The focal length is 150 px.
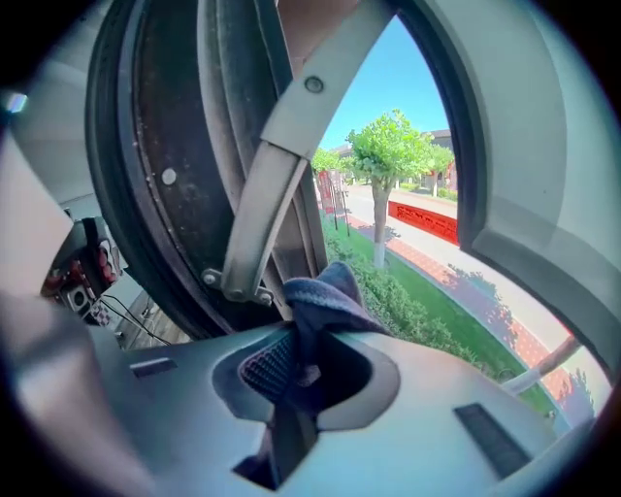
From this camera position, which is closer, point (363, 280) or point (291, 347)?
point (291, 347)

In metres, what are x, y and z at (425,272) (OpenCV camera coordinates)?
(2.744, 0.534, 3.117)

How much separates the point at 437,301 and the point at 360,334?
382.6 centimetres

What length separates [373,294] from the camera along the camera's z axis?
310.4cm

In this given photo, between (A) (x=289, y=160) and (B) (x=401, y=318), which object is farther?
(B) (x=401, y=318)

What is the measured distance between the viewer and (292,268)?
0.134 m

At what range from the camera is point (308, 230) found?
12.4cm

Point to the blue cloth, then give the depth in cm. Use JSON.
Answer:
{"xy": [325, 291], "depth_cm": 9.5}

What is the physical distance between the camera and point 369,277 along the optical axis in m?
3.471

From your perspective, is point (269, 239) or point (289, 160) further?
point (269, 239)

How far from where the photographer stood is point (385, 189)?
3.250 m

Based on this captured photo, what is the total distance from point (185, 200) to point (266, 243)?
0.058 meters

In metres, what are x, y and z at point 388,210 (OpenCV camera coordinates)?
(1.974, -1.070, 3.595)

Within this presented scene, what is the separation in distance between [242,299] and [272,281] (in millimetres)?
30

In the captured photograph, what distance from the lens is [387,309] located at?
2.777 m

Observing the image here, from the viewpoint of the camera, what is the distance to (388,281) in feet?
10.728

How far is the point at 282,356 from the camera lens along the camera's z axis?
0.268 ft

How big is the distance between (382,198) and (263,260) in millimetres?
3980
